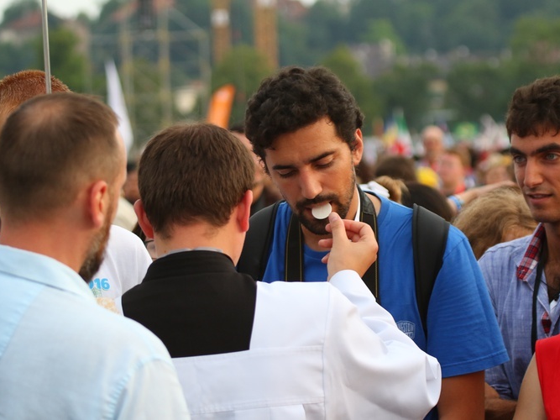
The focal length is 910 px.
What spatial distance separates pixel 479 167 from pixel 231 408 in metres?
12.2

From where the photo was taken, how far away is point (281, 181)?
320cm

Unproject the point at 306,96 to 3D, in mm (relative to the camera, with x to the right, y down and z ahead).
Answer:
(90, -394, 3158)

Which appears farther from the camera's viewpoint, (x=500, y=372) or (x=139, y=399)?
(x=500, y=372)

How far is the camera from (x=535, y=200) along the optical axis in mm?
3825

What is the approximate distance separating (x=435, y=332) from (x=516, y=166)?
4.44ft

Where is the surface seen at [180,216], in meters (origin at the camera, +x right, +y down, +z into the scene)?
(-0.26, 0.02, 2.41)

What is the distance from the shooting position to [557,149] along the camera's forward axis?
384cm

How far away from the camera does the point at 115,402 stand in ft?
5.95

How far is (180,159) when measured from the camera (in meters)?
2.45

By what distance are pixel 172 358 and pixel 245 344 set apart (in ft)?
0.63

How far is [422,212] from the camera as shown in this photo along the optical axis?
10.1ft

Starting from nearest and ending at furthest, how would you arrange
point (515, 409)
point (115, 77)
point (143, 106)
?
point (515, 409) < point (115, 77) < point (143, 106)

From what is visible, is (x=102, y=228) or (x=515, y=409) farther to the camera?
(x=515, y=409)

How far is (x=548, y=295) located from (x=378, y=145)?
122ft

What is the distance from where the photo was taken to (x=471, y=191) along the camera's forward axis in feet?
21.1

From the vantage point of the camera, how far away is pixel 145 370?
1.82m

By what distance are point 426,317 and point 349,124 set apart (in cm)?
75

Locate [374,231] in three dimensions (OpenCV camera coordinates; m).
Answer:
(0.32, 0.07, 3.07)

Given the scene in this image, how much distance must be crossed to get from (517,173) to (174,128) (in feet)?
6.38

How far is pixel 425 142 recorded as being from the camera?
52.3ft

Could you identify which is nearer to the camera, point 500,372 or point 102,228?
point 102,228

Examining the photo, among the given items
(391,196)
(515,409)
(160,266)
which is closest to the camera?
(160,266)
